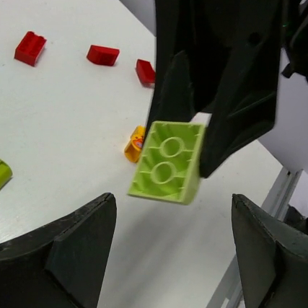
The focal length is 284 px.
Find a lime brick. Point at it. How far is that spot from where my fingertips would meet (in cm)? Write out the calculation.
Where the fingertips would meet: pixel (172, 199), depth ≈ 14.9 cm
Lime brick: pixel (168, 162), depth ≈ 15.6 cm
Forward = object depth − fingertip depth = 15.6 − 14.9 = 0.7 cm
Right of the fingertips ≈ -0.3 cm
Down from the fingertips ≈ -2.0 cm
Distance = √(forward² + right² + down²) = √(0.7² + (-0.3)² + (-2.0)²) = 2.1 cm
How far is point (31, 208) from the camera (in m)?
0.348
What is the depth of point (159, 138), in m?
0.168
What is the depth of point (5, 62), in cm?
45.1
